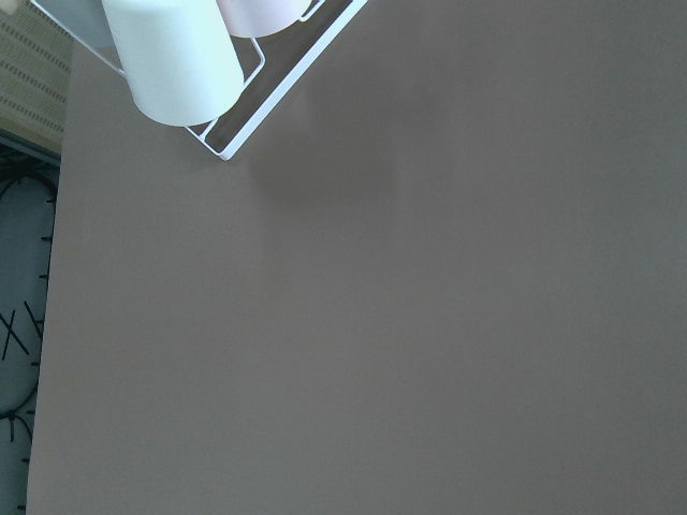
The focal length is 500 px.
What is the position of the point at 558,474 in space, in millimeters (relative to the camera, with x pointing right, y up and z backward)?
(147, -147, -342)

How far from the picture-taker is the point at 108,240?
443 millimetres

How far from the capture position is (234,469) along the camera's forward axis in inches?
15.35

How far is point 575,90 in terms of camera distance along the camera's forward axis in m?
0.376

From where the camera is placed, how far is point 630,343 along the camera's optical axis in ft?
1.127

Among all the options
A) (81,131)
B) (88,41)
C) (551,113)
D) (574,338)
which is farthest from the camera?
(81,131)

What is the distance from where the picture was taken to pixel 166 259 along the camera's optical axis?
0.428 m

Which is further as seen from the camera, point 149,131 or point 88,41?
point 149,131

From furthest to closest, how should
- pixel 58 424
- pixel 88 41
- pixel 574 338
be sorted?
pixel 58 424, pixel 574 338, pixel 88 41

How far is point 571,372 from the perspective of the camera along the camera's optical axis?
349 millimetres

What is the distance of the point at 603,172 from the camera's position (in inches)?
14.29

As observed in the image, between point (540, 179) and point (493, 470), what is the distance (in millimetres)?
213

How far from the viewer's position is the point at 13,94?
3.452 ft

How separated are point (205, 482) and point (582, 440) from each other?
28.2 centimetres

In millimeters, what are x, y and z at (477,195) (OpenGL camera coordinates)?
(101, 49, -380)

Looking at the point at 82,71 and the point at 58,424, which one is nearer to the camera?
the point at 58,424

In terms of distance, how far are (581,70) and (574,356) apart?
21.4 centimetres

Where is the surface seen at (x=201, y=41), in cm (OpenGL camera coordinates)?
(-8.6, 13.2, -30.1)

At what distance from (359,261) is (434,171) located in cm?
9.2

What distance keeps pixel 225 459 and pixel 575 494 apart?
0.256 metres

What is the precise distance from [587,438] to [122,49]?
0.391 m

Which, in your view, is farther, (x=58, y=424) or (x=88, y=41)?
(x=58, y=424)

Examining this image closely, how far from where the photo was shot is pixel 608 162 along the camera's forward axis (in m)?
0.363
